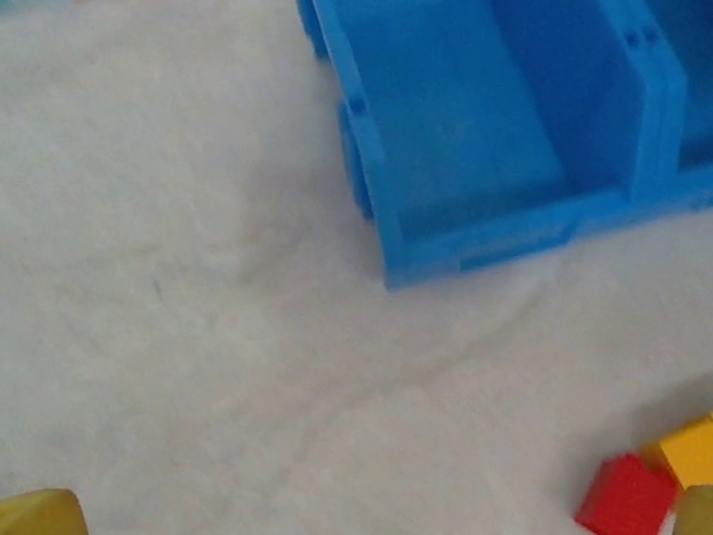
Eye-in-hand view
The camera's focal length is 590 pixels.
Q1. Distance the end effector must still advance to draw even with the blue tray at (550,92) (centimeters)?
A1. About 32.9 centimeters, forward only.

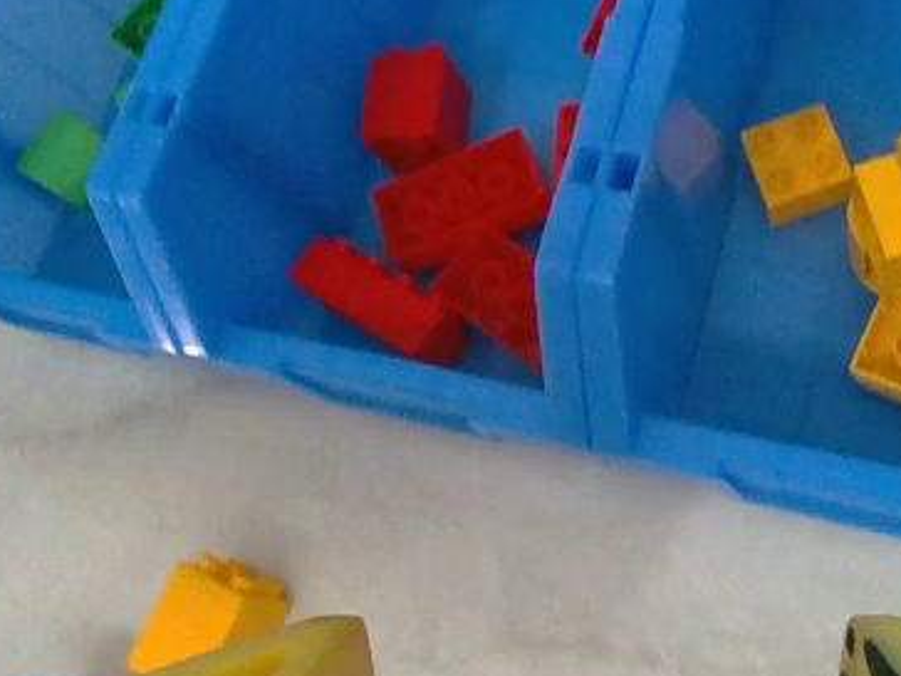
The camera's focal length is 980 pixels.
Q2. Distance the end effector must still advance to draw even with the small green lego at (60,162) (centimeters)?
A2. About 33.2 centimeters, forward only.

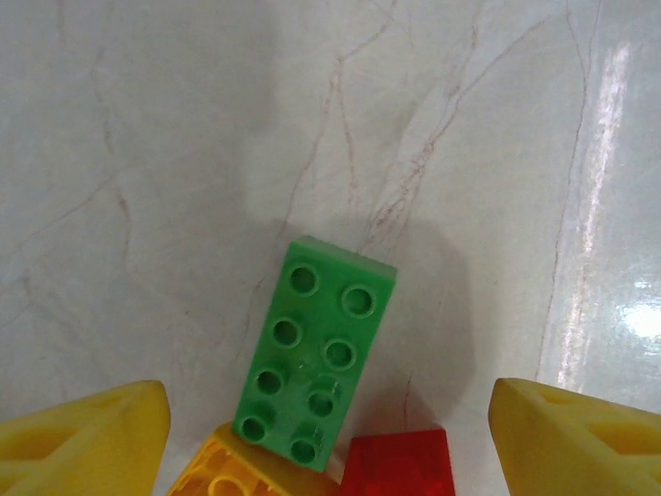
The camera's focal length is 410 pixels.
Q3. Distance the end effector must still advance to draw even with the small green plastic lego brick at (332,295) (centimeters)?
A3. About 2.6 centimeters, forward only.

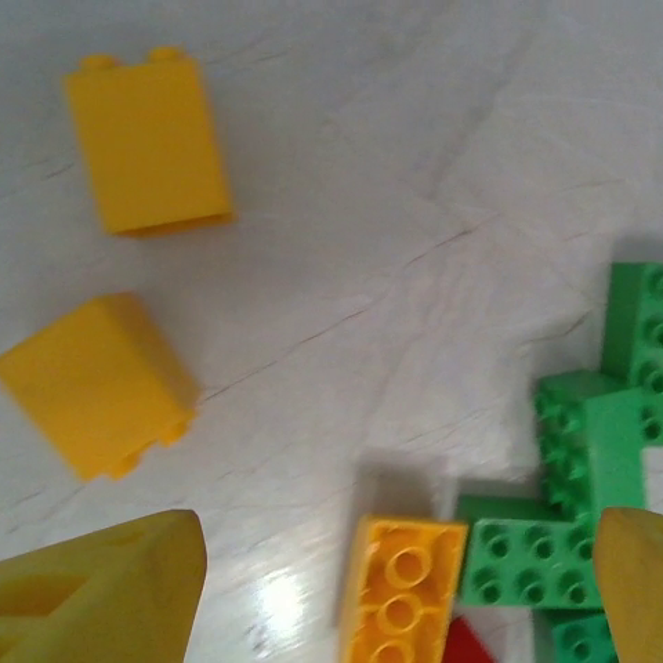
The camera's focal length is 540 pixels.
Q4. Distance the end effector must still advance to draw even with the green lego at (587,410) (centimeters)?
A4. About 7.3 centimeters, forward only.

